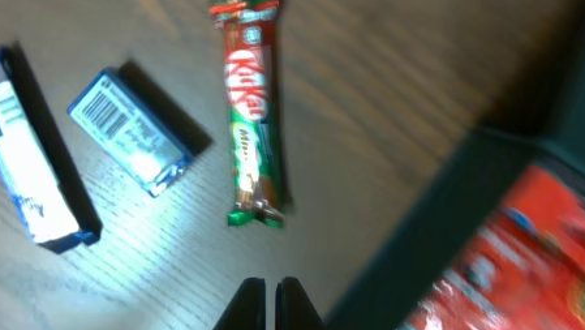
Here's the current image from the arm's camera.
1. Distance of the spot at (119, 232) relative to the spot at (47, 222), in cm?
The 3D distance between the spot at (47, 222) and the spot at (119, 232) comes to 4.6 centimeters.
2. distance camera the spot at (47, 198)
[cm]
The scene depth at the spot at (47, 198) is 26.6 centimeters.
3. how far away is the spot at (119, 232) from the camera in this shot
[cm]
The camera sees the spot at (119, 232) at a depth of 28.8 centimeters.
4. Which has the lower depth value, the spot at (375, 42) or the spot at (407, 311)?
For the spot at (375, 42) versus the spot at (407, 311), closer to the camera is the spot at (407, 311).
